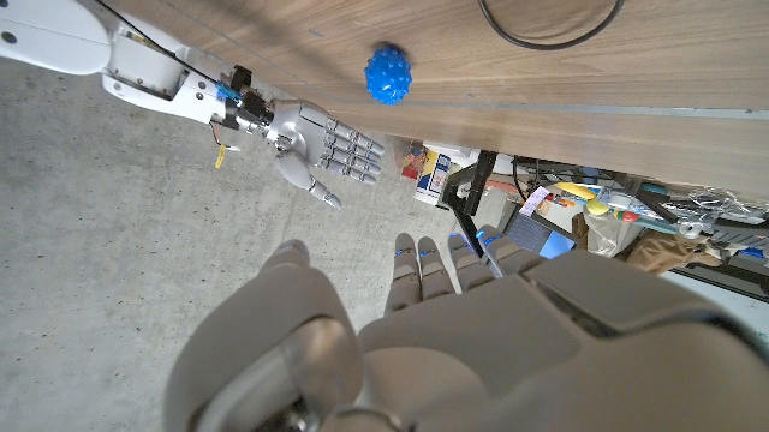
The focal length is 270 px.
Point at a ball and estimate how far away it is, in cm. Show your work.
Position in the image: (387, 72)
Endpoints: (367, 79), (408, 73)
Apparent span = sqrt((408 - 367)^2 + (79 - 73)^2) = 41 px
True span ≈ 5.2 cm
Depth = focal length * true span / apparent span = 270 * 5.2 / 41 = 34.2 cm
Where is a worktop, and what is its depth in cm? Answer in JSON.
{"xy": [673, 54], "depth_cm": 20.4}
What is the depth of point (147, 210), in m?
0.697
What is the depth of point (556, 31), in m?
0.220
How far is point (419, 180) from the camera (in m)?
1.137
